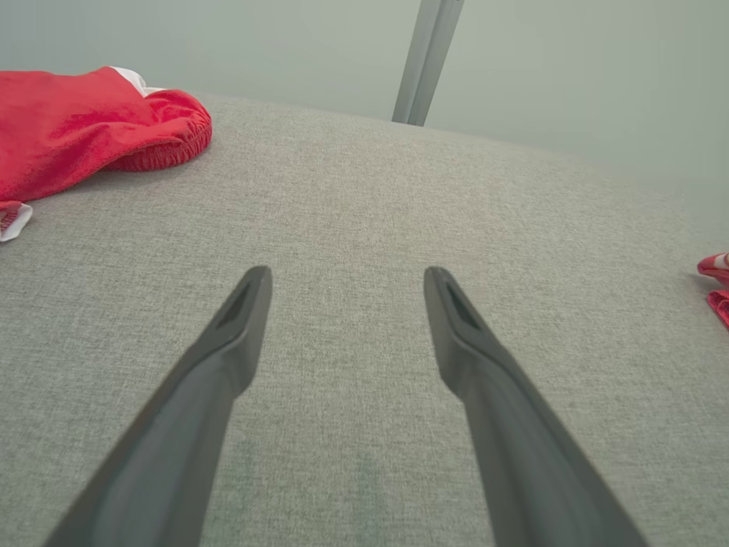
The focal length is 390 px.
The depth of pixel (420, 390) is 18.2cm.
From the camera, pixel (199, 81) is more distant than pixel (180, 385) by 58.9cm.
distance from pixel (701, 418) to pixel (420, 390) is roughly 15.4cm
